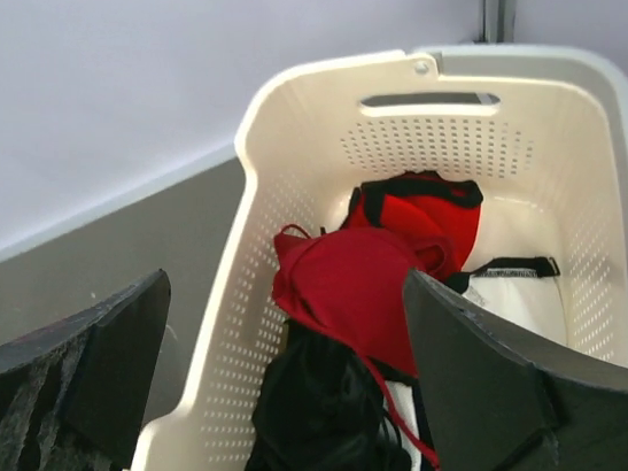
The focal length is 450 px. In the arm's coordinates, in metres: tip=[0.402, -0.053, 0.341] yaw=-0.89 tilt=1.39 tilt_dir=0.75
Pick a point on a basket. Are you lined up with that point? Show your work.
Basket: at (545, 137)
Spot straight below the gripper: (396, 384)
Error right in the picture ≈ 0.141 m
Error up in the picture ≈ 0.172 m
Picture right, in the arm's axes = (cos(yaw), sin(yaw)) = (cos(-0.89), sin(-0.89)) = (0.629, -0.777)
Picture up, in the arm's axes = (-sin(yaw), cos(yaw)) = (0.777, 0.629)
Move = error right * picture right + error up * picture up = 0.141 * (0.629, -0.777) + 0.172 * (0.777, 0.629) = (0.222, -0.001) m
Target = tip + move = (0.402, -0.053) + (0.222, -0.001) = (0.624, -0.054) m
Length of the move = sqrt(0.222^2 + (-0.001)^2) = 0.222 m
Lined up (within 0.02 m)? 0.222 >= 0.02, so no
